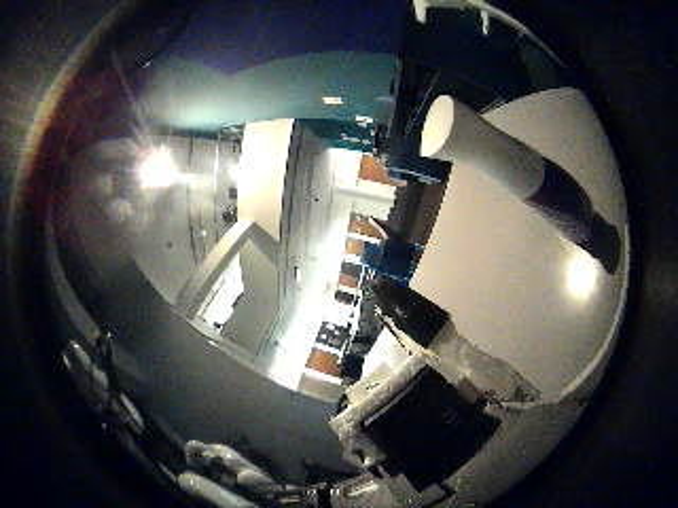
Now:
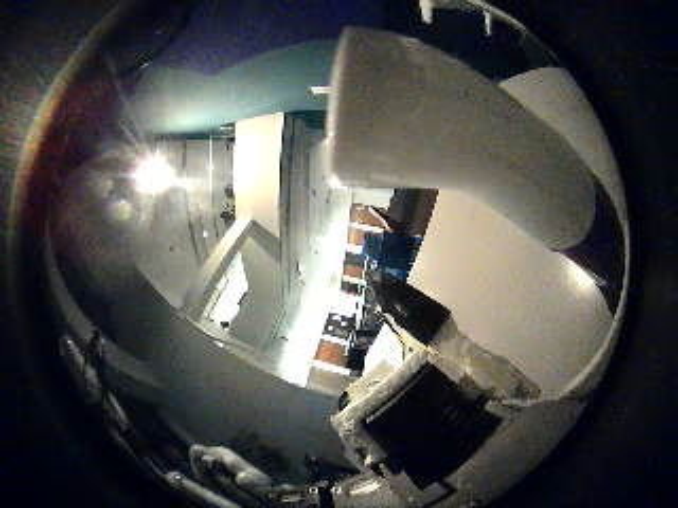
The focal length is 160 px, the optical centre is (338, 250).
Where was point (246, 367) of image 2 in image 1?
[239, 368]
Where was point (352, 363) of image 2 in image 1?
[346, 369]
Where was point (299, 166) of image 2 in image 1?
[304, 172]
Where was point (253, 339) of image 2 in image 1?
[246, 342]
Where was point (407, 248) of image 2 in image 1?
[407, 256]
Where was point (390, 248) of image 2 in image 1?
[389, 257]
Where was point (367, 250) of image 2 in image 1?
[365, 260]
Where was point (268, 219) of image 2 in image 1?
[268, 222]
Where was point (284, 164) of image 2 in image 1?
[289, 169]
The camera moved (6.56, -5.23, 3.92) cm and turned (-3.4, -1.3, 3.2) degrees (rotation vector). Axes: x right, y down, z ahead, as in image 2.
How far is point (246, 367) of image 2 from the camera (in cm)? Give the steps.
Same point in image 1: (239, 368)
Lens distortion: too large to triangulate
Depth ≈ 174.4 cm
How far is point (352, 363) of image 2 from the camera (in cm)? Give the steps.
Same point in image 1: (346, 369)
Lens distortion: too large to triangulate
Depth ≈ 236.1 cm
